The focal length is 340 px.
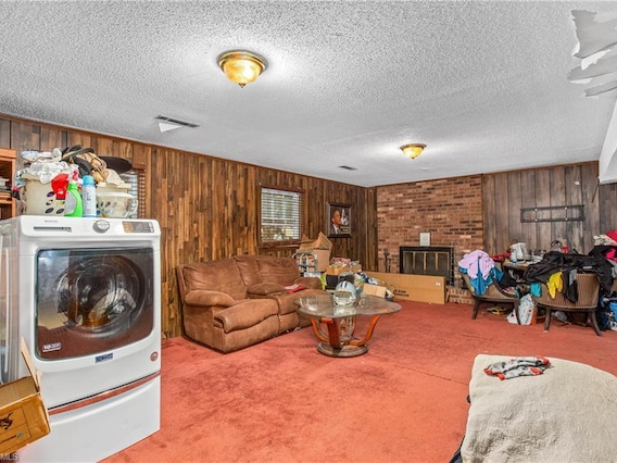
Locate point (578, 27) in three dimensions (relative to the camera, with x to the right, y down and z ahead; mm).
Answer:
(1363, -1027, 1676)

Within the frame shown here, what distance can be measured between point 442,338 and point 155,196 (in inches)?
144

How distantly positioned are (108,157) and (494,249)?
5.74m

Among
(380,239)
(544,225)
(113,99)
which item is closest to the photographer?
(113,99)

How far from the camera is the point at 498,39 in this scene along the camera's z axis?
182 centimetres

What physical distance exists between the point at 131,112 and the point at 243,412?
2577mm

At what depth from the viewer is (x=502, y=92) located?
2.52 meters

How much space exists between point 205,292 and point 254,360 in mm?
925

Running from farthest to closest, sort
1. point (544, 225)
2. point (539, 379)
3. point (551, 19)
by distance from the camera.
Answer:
point (544, 225) → point (551, 19) → point (539, 379)

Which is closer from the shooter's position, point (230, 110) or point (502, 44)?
point (502, 44)

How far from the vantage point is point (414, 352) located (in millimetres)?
3377

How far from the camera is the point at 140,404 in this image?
2055mm

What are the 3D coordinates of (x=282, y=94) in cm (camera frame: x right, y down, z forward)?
(-19, -104, 258)

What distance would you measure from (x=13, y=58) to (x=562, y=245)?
21.2 feet

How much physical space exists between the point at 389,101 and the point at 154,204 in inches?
110

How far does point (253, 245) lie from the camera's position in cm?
503

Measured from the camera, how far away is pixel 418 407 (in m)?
2.32

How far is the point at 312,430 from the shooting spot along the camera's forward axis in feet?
6.82

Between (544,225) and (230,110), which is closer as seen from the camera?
(230,110)

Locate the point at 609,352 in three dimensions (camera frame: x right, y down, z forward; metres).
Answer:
(2.95, 1.19, 3.24)

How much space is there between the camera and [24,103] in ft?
9.10

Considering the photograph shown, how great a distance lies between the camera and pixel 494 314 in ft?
16.0

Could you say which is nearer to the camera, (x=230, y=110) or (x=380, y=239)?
(x=230, y=110)
